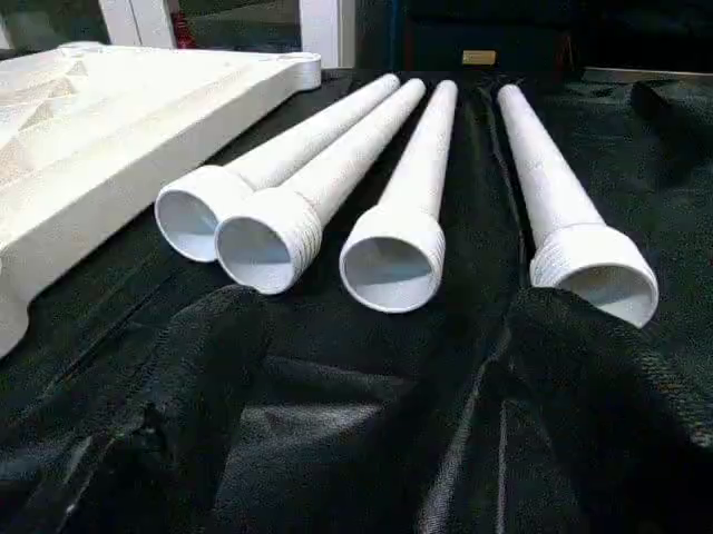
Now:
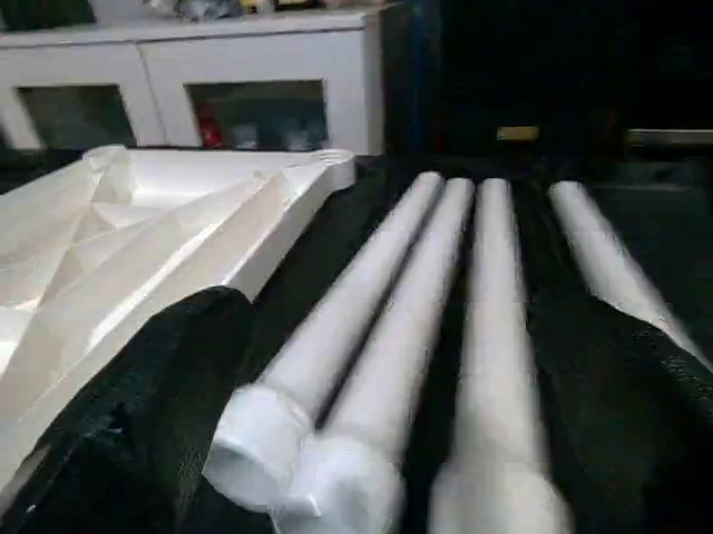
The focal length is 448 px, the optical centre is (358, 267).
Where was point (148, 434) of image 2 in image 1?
on the gripper
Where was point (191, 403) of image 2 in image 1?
on the gripper
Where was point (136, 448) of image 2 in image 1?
on the gripper
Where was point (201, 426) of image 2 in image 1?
on the gripper
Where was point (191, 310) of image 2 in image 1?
on the gripper
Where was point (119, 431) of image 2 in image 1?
on the gripper
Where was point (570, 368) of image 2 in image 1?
on the gripper
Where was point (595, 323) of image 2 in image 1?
on the gripper
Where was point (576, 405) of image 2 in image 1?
on the gripper
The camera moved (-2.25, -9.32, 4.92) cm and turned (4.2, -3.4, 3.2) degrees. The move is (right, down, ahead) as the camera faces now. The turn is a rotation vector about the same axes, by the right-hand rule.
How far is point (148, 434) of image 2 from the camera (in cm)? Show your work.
Match in image 1: it moves with the camera, so can't triangulate
Depth ≈ 6.3 cm
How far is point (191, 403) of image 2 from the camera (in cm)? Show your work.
Match in image 1: it moves with the camera, so can't triangulate
Depth ≈ 7.3 cm
